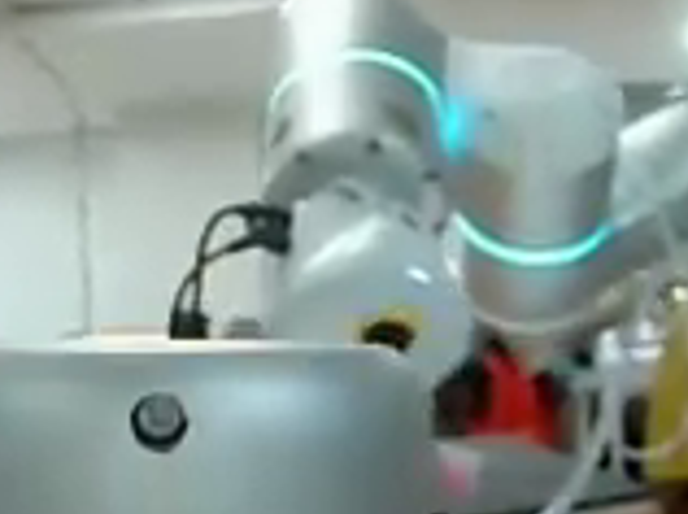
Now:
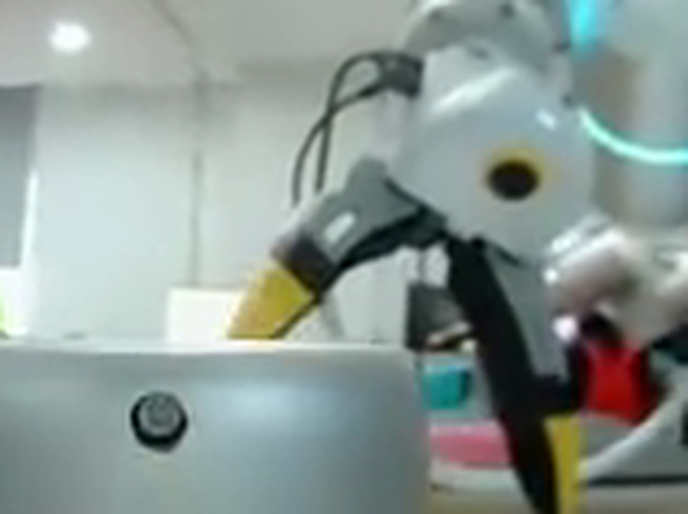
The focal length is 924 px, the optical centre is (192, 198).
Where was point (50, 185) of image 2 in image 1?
out of view
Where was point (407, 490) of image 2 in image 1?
on the gripper
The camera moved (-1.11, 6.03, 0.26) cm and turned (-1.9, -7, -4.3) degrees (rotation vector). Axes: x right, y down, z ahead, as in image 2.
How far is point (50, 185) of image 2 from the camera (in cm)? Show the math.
In image 1: out of view, so can't triangulate
Depth by eye ≈ 508.9 cm
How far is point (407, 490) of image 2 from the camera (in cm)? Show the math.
In image 1: it moves with the camera, so can't triangulate
Depth by eye ≈ 8.0 cm
